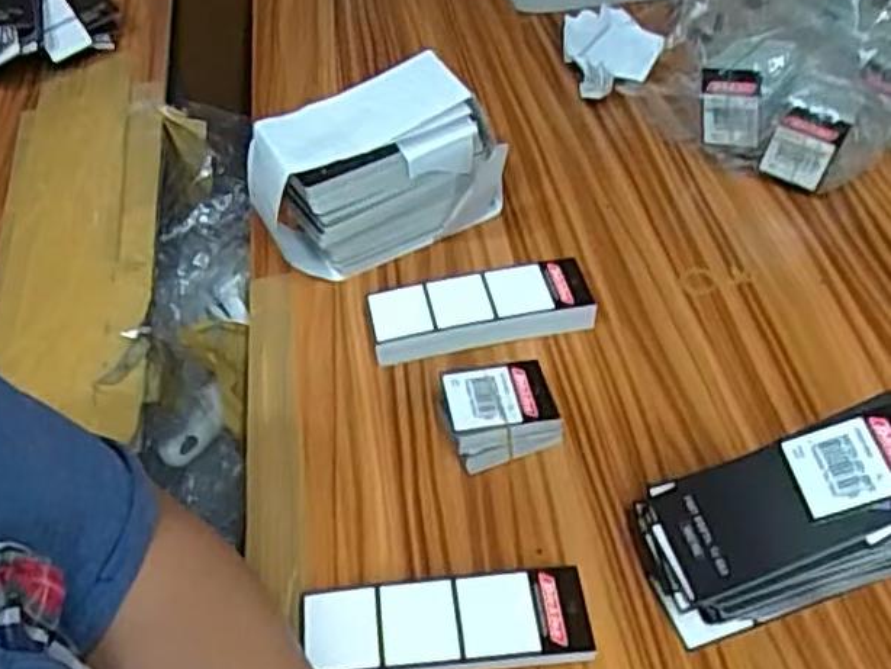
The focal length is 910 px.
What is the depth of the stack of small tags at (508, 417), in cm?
44.8
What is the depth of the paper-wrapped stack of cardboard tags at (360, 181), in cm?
52.6
